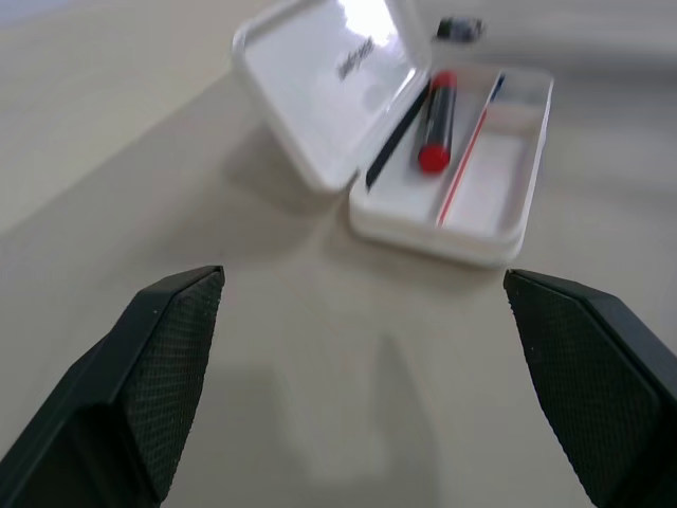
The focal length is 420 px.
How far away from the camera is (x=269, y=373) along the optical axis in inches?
6.02

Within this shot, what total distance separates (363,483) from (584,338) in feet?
0.280

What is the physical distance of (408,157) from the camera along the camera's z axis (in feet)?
0.834

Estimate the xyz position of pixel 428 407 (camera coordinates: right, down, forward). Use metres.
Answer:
(0.031, 0.052, 0.144)

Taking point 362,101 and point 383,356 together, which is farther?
point 362,101

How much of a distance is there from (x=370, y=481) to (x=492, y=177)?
17.6 cm

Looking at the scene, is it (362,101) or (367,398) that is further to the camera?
(362,101)

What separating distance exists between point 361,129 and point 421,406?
0.527ft

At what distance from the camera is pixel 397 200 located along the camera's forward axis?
227 mm

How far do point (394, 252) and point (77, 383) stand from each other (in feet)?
0.530

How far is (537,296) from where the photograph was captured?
0.089 metres

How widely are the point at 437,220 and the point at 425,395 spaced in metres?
0.088

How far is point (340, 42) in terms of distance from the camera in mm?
234

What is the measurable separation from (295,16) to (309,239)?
11.1cm

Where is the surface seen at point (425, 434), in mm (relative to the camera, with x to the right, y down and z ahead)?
(29, 58, 138)

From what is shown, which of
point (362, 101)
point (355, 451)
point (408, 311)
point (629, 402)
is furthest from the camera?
point (362, 101)

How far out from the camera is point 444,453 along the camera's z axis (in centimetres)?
13.3

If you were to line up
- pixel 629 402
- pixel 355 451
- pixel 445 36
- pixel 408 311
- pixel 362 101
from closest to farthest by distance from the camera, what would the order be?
pixel 629 402 → pixel 355 451 → pixel 408 311 → pixel 362 101 → pixel 445 36

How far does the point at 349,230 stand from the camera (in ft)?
0.718

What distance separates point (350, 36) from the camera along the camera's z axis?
243 millimetres

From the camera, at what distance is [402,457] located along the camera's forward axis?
0.434 ft

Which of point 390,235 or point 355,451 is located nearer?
point 355,451

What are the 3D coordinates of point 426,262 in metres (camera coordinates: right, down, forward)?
(0.042, 0.003, 0.199)
